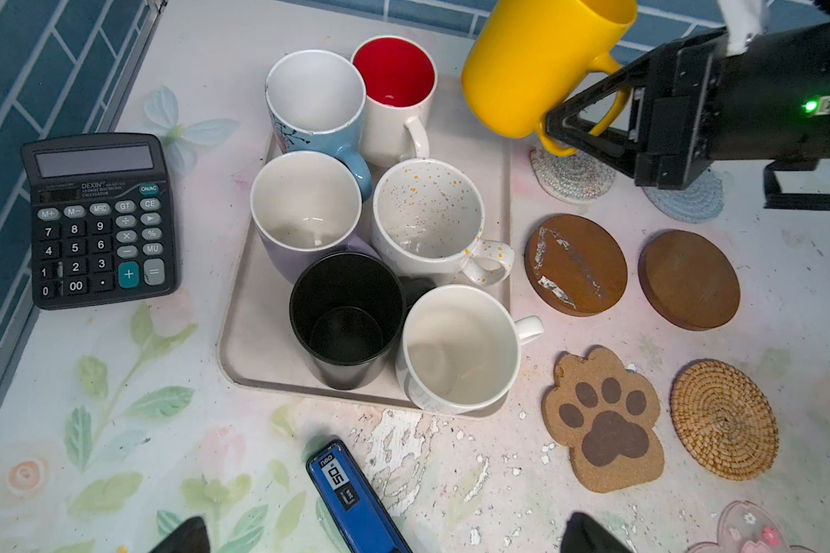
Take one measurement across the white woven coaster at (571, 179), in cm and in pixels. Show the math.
True size ≈ 10.0 cm
Edges: (533, 171), (614, 182)
Apparent size = √((614 − 533)² + (182 − 171)²) = 82 px
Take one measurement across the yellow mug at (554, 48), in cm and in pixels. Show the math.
True size ≈ 8.0 cm
Edges: (491, 15), (596, 71)
Apparent size = √((596 − 491)² + (71 − 15)²) = 119 px
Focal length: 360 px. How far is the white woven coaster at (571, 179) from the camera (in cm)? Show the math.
Distance from the camera = focal length × true size ÷ apparent size = 360 × 10.0 ÷ 82 = 43.9 cm
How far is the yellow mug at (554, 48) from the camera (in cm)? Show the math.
Distance from the camera = focal length × true size ÷ apparent size = 360 × 8.0 ÷ 119 = 24.2 cm
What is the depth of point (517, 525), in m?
0.32
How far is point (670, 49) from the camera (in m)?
0.19
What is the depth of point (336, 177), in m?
0.32
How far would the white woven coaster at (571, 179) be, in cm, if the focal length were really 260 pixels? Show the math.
Distance from the camera = focal length × true size ÷ apparent size = 260 × 10.0 ÷ 82 = 31.7 cm
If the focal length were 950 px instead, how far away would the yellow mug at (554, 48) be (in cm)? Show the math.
Distance from the camera = focal length × true size ÷ apparent size = 950 × 8.0 ÷ 119 = 63.9 cm
